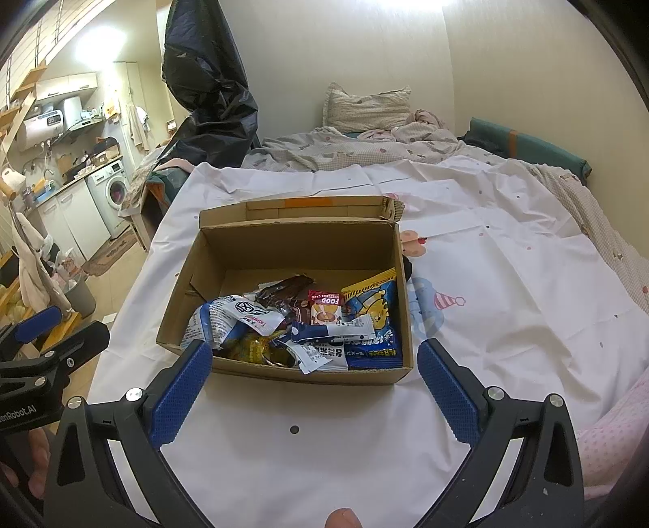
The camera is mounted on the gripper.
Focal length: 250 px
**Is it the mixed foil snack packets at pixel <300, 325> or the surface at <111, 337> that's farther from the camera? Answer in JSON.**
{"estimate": "surface at <111, 337>"}

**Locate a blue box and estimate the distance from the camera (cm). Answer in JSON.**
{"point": null, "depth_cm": null}

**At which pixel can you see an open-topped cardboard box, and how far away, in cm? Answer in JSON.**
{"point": [284, 372], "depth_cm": 23.3}

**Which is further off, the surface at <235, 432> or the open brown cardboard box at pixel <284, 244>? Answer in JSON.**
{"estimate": "open brown cardboard box at pixel <284, 244>"}

